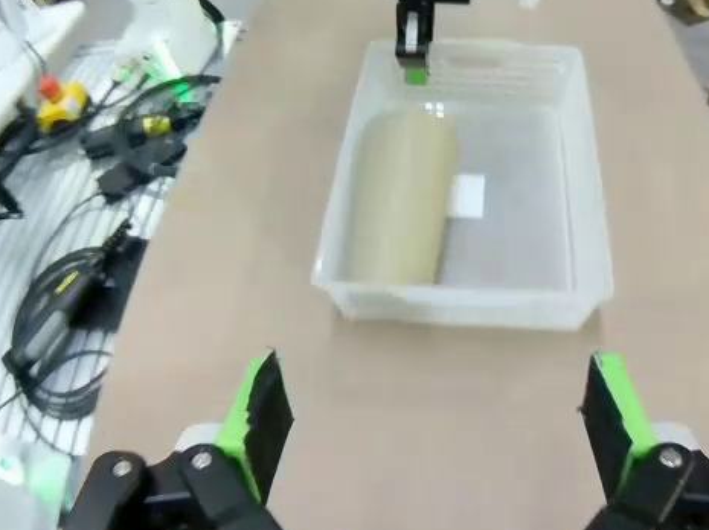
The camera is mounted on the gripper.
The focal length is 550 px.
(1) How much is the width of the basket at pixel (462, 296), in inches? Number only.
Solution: 8.5
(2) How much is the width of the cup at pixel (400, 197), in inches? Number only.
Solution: 2.9
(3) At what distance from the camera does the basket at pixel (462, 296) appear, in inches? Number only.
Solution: 14.8
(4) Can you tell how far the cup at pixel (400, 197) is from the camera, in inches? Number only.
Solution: 16.4
